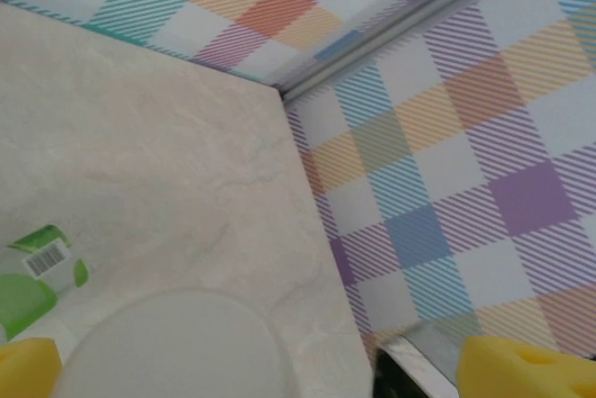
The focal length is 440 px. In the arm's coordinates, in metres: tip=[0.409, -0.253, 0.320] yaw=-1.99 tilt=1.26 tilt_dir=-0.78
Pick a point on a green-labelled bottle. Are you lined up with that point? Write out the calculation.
Green-labelled bottle: at (3, 288)
Going straight down, the gripper lands: below the image
Error right in the image ≈ 0.016 m
Error up in the image ≈ 0.095 m
Image right, in the arm's axes = (cos(yaw), sin(yaw)) = (cos(-1.99), sin(-1.99)) = (-0.407, -0.913)
Image up, in the arm's axes = (-sin(yaw), cos(yaw)) = (0.913, -0.407)
Move = error right * image right + error up * image up = 0.016 * (-0.407, -0.913) + 0.095 * (0.913, -0.407) = (0.080, -0.053) m
Goal = tip + move = (0.409, -0.253) + (0.080, -0.053) = (0.489, -0.306) m
Length of the move = sqrt(0.080^2 + (-0.053)^2) = 0.096 m
Lined up (within 0.02 m)? 0.096 >= 0.02, so no
